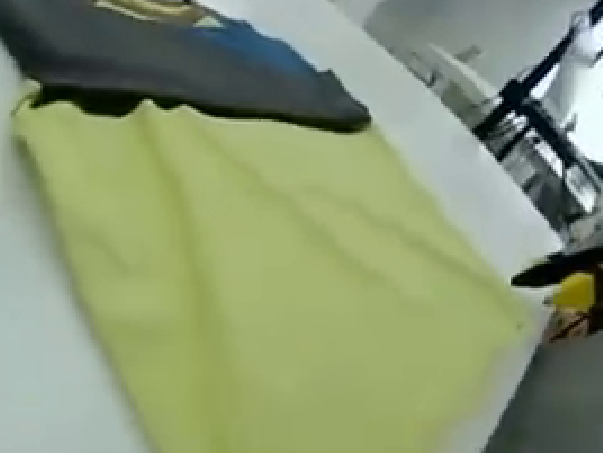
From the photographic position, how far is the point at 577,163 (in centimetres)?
90.1

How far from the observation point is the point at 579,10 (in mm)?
3932

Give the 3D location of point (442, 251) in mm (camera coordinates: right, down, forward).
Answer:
(114, 18, 371)

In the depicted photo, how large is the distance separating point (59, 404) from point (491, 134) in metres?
1.170

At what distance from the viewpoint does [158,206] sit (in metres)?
0.205

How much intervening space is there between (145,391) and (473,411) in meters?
0.199

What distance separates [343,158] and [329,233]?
106 mm

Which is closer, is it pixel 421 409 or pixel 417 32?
pixel 421 409

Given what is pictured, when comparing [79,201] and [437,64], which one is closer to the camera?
[79,201]

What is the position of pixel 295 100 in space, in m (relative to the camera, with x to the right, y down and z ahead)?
(-0.003, -0.103, 0.379)

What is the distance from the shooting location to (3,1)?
25.6cm

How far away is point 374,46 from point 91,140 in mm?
822

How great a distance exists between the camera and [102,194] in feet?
0.612

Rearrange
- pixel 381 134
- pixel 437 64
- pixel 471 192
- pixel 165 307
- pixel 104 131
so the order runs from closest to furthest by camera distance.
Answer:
pixel 165 307, pixel 104 131, pixel 381 134, pixel 471 192, pixel 437 64

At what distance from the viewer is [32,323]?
13.6 cm

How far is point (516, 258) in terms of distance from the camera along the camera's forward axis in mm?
514

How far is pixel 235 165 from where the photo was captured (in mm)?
264

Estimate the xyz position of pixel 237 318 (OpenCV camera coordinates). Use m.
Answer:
(-0.026, 0.038, 0.190)

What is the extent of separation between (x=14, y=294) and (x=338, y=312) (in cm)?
15.3

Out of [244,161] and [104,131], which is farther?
[244,161]

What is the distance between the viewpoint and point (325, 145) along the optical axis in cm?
36.6

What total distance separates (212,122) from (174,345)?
0.162 m

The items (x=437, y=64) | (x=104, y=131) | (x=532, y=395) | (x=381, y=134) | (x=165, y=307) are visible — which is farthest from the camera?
(x=437, y=64)
